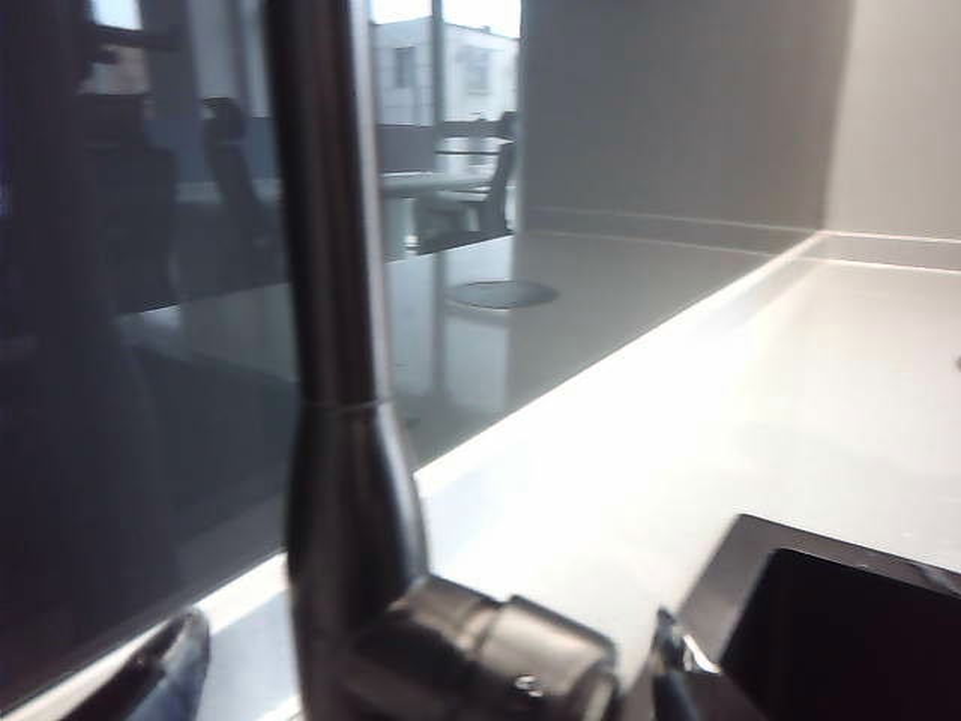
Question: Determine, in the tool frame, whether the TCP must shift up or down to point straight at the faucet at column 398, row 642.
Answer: Down.

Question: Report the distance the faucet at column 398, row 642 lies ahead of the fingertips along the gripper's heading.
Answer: 53 mm.

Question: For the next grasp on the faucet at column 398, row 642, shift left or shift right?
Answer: Left.

